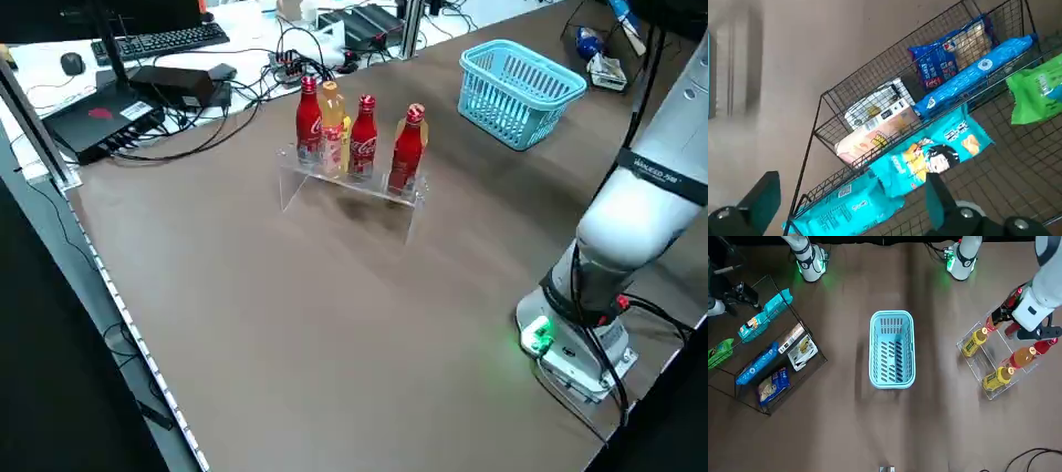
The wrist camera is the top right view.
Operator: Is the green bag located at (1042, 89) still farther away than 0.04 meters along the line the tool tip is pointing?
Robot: Yes.
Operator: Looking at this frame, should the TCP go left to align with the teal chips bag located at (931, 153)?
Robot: No.
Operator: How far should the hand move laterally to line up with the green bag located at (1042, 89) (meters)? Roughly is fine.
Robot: Right: 0.17 meters.
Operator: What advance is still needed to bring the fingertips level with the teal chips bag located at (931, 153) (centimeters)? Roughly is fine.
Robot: 9 centimeters.
